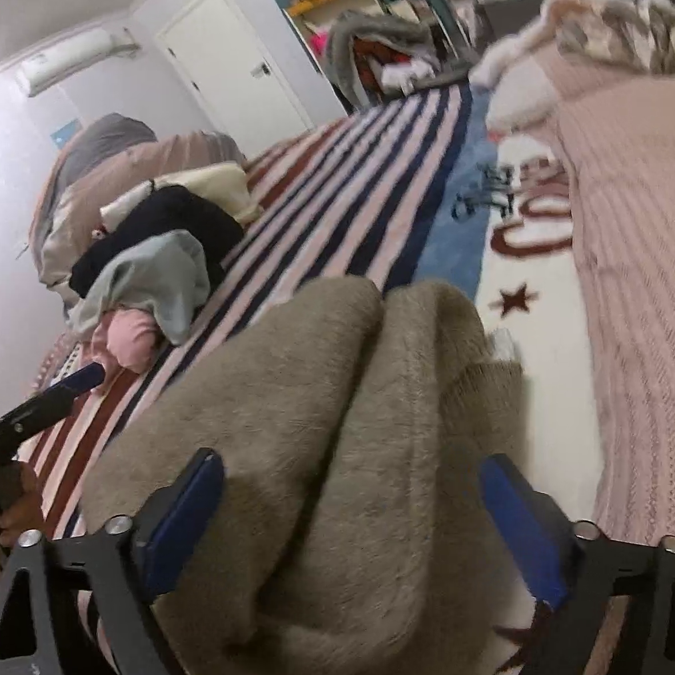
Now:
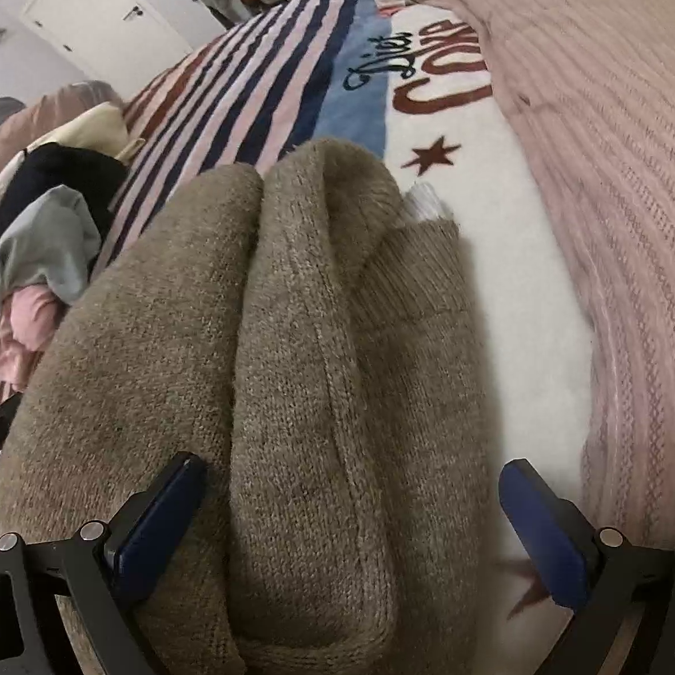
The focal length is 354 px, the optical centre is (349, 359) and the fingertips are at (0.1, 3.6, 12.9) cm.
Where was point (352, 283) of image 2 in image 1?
[442, 389]
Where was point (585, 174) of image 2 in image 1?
[623, 338]
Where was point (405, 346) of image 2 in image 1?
[466, 453]
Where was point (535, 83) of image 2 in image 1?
[604, 245]
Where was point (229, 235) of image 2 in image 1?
[350, 325]
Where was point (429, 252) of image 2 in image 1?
[496, 386]
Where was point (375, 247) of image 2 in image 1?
[459, 374]
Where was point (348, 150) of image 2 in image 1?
[454, 293]
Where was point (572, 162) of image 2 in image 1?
[617, 327]
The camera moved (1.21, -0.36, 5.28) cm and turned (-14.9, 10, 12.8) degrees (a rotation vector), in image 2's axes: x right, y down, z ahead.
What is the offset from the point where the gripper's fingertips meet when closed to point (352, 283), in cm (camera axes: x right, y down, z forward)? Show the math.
Same point in image 1: (442, 389)
Lens distortion: too large to triangulate
Depth by eye ≈ 14.1 cm
Right of the camera = (x - centre x) * depth / focal length = (352 - 349) * 14.1 / 354 = 0.1 cm
Down from the camera = (y - centre y) * depth / focal length = (283 - 359) * 14.1 / 354 = -3.0 cm
From the fingertips = (right, down, depth) - fingertips = (0.1, -3.0, 14.1) - (0.1, 3.6, 12.9) = (0.0, -6.6, 1.2) cm
Between the fingers? no
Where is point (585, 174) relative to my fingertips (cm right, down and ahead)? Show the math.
Same point in image 1: (623, 338)
Lens distortion: too large to triangulate
Depth by eye ≈ 11.1 cm
Right of the camera ≈ 10.2 cm
Down from the camera ≈ -8.0 cm
From the fingertips = (right, down, depth) - fingertips = (10.2, -8.0, 11.1) - (0.1, 3.6, 12.9) = (10.1, -11.6, -1.8) cm
Between the fingers? no
